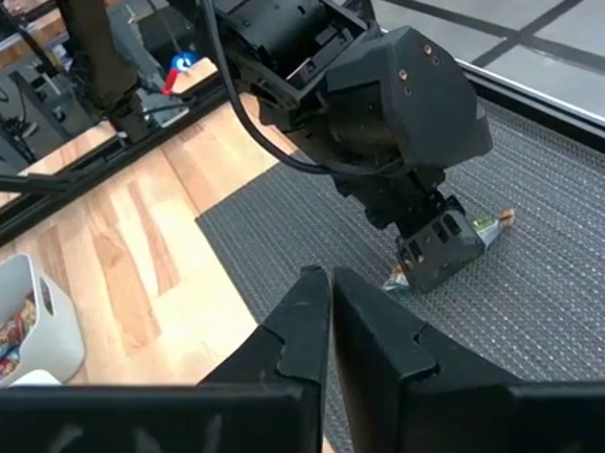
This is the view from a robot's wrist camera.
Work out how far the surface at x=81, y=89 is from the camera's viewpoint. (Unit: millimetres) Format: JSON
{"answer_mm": 611}
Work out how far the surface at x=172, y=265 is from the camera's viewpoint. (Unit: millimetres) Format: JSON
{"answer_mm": 533}
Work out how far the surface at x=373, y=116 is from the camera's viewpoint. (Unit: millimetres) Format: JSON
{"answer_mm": 249}
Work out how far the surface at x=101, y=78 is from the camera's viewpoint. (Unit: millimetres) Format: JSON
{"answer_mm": 598}
